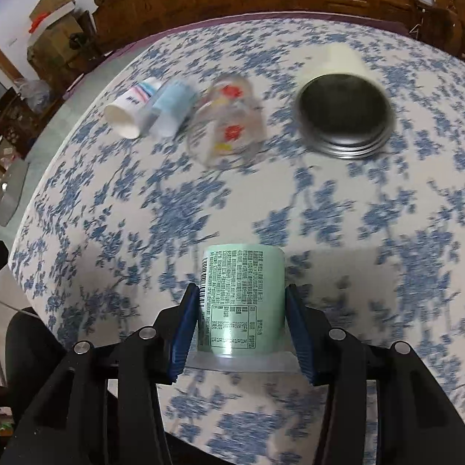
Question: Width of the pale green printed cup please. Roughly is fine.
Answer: 0.04 m

